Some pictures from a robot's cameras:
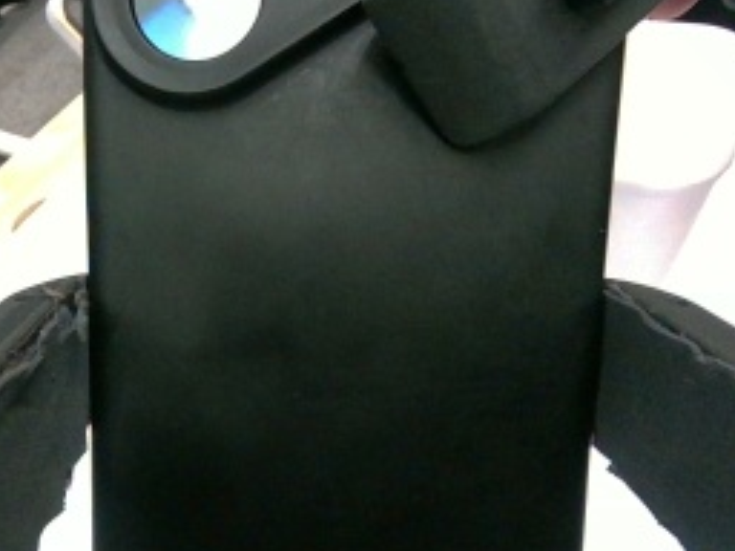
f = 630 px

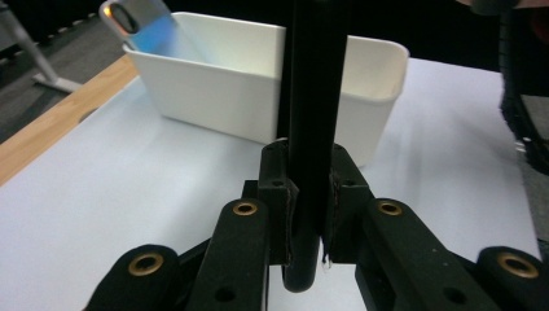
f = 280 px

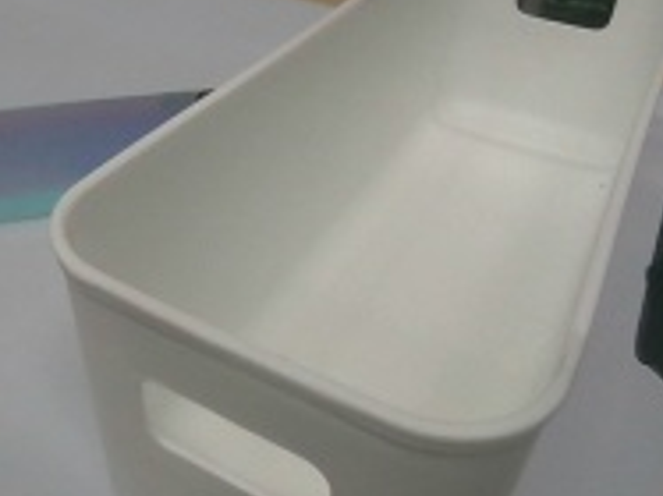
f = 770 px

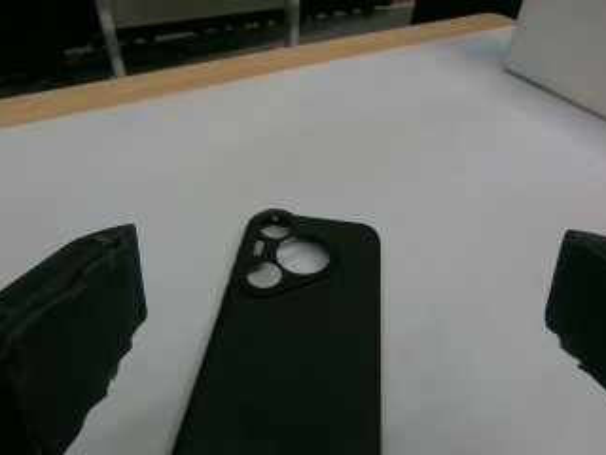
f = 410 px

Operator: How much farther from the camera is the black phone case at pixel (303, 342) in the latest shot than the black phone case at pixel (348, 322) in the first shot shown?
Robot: 10.3 cm
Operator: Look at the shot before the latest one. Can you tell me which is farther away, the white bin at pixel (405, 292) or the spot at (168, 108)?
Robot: the spot at (168, 108)
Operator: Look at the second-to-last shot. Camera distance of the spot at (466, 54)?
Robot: 36.3 cm
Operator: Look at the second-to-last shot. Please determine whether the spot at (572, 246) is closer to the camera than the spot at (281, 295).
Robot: no
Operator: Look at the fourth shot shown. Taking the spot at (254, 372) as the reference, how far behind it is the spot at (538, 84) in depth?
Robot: 24.2 cm
